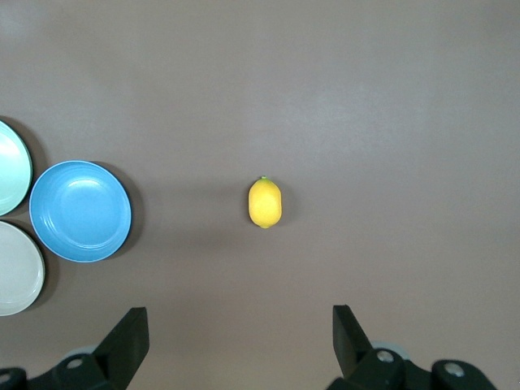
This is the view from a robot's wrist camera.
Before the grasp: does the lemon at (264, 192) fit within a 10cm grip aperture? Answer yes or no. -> Yes
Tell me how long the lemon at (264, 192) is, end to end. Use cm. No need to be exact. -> 9
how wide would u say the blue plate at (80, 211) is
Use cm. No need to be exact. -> 19
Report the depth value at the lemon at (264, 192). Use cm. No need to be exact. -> 54
